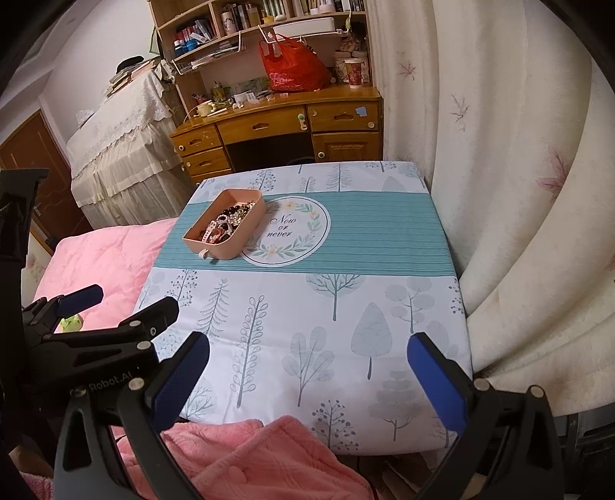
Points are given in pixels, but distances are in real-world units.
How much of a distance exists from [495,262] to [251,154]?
4.955ft

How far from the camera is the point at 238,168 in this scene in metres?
1.318

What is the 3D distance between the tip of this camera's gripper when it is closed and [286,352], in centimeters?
22.9

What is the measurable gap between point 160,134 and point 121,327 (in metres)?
1.574

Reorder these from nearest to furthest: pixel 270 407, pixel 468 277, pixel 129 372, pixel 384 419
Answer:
pixel 129 372 < pixel 384 419 < pixel 270 407 < pixel 468 277

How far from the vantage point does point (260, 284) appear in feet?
1.367

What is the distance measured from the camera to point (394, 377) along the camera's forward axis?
0.284 metres

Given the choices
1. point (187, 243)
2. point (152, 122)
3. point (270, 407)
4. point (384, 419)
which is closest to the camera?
point (384, 419)

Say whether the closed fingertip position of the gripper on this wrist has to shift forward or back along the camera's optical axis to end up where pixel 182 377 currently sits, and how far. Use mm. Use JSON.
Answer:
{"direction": "back", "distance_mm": 51}

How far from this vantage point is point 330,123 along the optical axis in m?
0.984

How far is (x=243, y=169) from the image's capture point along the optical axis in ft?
4.504

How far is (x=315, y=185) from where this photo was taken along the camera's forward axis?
0.568m

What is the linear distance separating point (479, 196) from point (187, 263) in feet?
1.907

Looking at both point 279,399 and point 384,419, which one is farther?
point 279,399

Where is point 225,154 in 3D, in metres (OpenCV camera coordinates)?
(-0.480, -0.629, 1.194)

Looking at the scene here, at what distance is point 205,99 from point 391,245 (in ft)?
5.280

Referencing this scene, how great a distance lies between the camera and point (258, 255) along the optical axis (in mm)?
458

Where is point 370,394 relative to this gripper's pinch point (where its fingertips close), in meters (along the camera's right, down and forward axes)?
(0.083, 0.141, 0.148)

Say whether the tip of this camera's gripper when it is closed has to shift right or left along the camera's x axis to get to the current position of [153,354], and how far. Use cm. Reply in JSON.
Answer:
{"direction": "left", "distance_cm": 6.9}

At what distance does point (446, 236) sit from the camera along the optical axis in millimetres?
422

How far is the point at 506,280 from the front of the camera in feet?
0.659

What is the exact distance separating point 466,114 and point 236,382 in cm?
54.6

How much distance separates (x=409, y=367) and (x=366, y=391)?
69 millimetres

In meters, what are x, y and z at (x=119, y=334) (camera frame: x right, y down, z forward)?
(-0.095, 0.036, 0.087)

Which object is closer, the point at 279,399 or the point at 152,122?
the point at 279,399

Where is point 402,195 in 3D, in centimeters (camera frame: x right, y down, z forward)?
(21.9, -16.0, 50.0)

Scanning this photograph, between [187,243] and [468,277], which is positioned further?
[187,243]
